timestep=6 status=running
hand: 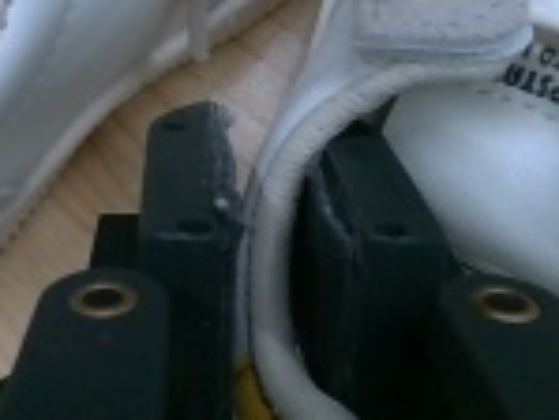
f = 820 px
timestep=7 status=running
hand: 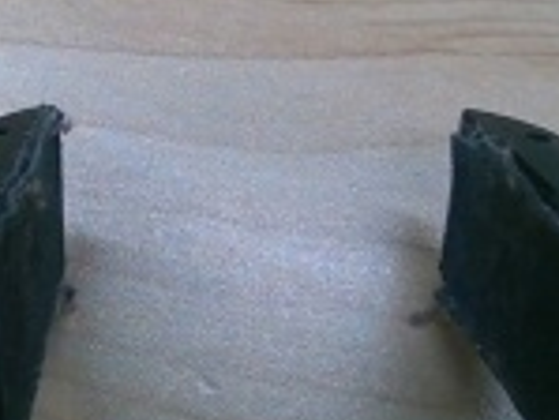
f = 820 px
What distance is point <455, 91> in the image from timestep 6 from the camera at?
About 10.1 cm.
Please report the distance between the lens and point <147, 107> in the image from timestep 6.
The camera is 15.2 cm from point <147, 107> in the image from timestep 6.
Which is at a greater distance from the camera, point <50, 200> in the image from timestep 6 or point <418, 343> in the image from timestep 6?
That would be point <50, 200> in the image from timestep 6.
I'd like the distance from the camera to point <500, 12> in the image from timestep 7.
That's 13.1 cm.
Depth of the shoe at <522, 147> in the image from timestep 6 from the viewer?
It's roughly 10.0 cm from the lens.
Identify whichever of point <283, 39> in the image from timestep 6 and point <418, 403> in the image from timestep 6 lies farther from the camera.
Looks like point <283, 39> in the image from timestep 6.
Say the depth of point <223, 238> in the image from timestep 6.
It's about 8.3 cm away.
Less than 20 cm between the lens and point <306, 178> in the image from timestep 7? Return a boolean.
true
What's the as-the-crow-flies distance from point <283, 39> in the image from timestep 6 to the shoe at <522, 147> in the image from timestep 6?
Just about 7.0 cm.
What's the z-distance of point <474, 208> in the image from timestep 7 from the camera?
Its depth is about 9.1 cm.
